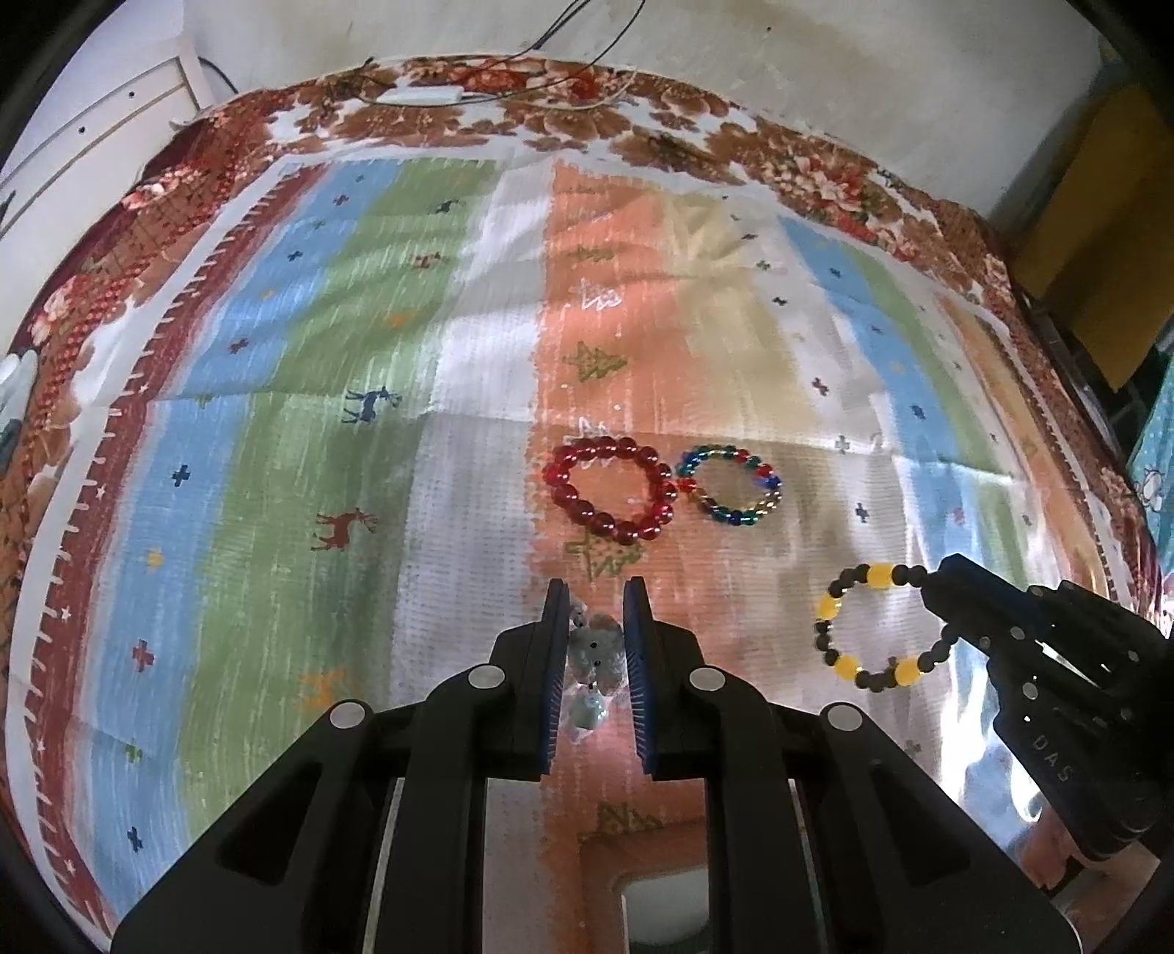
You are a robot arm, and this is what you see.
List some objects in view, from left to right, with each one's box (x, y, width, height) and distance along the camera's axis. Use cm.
- red bead bracelet: [542, 435, 136, 111], 24.2 cm
- multicolored bead bracelet: [677, 445, 104, 81], 28.0 cm

